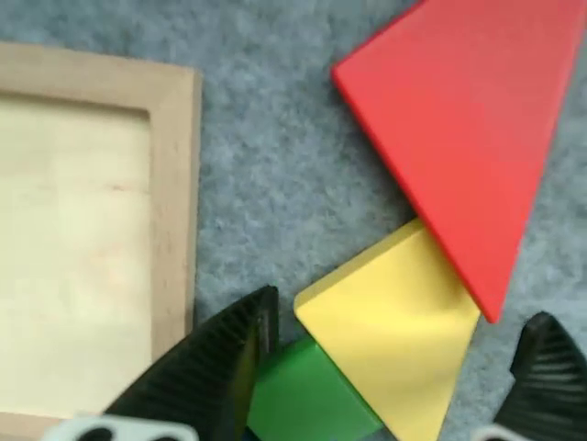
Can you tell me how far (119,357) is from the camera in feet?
0.404

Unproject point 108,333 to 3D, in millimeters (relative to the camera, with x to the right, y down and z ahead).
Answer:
(-57, 33, 120)

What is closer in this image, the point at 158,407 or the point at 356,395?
the point at 158,407

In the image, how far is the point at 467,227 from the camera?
9.3 cm

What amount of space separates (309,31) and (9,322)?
0.116 meters

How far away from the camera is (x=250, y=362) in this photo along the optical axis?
0.330 ft

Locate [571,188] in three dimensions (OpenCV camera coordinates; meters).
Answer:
(0.068, -0.008, 0.106)

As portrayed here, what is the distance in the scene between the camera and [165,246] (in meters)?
0.104

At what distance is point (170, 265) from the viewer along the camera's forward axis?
0.106m

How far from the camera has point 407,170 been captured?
9.3 centimetres

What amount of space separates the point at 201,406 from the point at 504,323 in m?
0.088

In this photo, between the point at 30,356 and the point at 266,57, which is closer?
the point at 266,57

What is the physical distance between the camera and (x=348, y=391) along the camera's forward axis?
0.118 meters

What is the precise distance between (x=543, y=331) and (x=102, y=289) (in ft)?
0.371

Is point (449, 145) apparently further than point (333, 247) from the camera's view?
No

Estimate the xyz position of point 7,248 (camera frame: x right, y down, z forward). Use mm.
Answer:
(-80, 7, 112)

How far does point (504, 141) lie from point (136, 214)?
90mm

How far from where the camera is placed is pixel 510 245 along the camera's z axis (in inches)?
3.65

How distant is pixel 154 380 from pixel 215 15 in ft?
0.261

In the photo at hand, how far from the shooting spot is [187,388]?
84 mm

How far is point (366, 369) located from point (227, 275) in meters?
0.047
